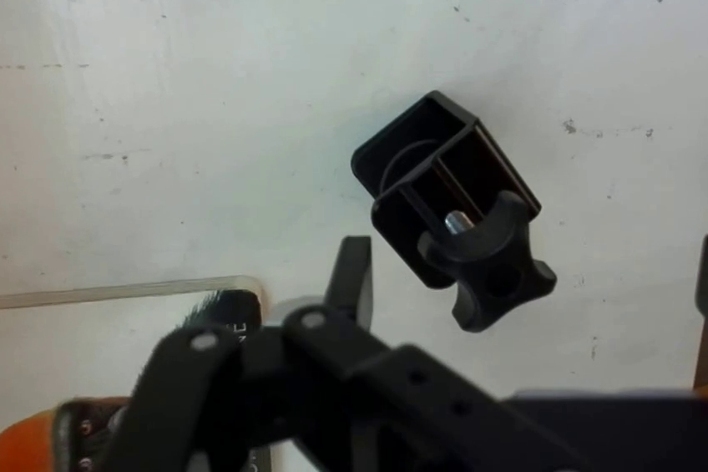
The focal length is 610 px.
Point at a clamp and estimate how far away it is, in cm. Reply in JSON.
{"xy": [452, 193], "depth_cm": 21.8}
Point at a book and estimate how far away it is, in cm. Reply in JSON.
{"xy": [95, 337], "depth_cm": 27.3}
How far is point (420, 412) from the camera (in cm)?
8.4
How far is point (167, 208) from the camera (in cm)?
27.0
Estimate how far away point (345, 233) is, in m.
0.290
